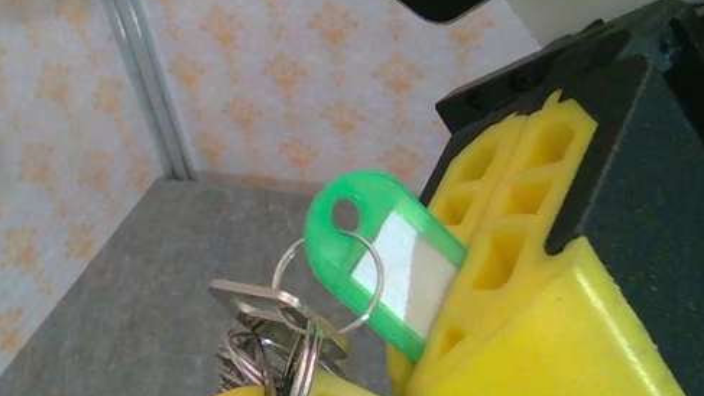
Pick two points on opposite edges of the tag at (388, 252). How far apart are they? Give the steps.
Physical span ~ 2.2 cm
Edges: (344, 304), (427, 209)
Span in pixels = sqrt((427 - 344)**2 + (304 - 209)**2) = 126 px
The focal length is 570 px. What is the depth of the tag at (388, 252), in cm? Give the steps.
Distance = focal length * physical span / span in pixels = 570 * 2.2 / 126 = 10.0 cm
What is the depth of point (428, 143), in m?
0.700
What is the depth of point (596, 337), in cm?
8.1
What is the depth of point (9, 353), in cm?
63.1
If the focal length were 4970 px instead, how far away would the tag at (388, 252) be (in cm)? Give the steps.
Distance = focal length * physical span / span in pixels = 4970 * 2.2 / 126 = 86.8 cm
